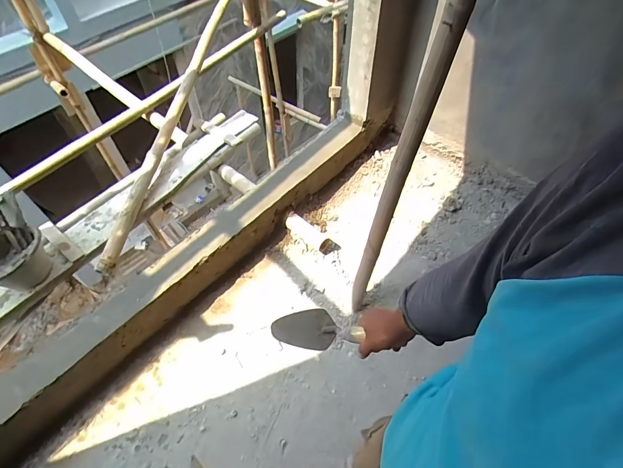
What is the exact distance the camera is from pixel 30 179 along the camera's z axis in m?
2.007

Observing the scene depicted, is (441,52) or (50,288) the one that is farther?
(50,288)

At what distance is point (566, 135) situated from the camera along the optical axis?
1.632 meters

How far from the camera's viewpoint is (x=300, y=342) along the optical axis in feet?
2.538

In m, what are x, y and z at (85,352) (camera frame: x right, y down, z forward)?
(-0.741, 0.389, 1.198)

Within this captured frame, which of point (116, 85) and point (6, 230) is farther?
point (116, 85)

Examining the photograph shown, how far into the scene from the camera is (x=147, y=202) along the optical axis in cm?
168.3

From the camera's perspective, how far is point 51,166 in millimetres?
1979

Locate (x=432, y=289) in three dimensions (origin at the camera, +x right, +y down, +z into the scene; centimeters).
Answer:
(17.6, 8.1, 53.2)

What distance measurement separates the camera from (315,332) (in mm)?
774

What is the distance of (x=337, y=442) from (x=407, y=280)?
0.716m

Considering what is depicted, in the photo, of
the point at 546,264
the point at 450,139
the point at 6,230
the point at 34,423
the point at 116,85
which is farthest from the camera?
the point at 116,85

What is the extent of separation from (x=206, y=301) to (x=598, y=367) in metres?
1.489

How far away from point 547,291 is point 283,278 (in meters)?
1.402

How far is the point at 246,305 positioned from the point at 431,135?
49.99 inches

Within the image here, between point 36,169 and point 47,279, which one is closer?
point 47,279

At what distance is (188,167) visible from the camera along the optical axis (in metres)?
1.757

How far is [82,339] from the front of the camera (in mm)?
1191

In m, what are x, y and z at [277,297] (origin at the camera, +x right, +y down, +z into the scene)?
(-0.142, 0.265, 1.515)

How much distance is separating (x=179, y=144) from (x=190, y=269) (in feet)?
3.125

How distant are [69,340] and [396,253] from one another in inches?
55.96

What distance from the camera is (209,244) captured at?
1407 mm

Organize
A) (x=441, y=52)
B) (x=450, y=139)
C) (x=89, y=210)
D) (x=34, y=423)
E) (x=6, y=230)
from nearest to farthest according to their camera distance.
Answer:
(x=441, y=52) < (x=34, y=423) < (x=6, y=230) < (x=89, y=210) < (x=450, y=139)
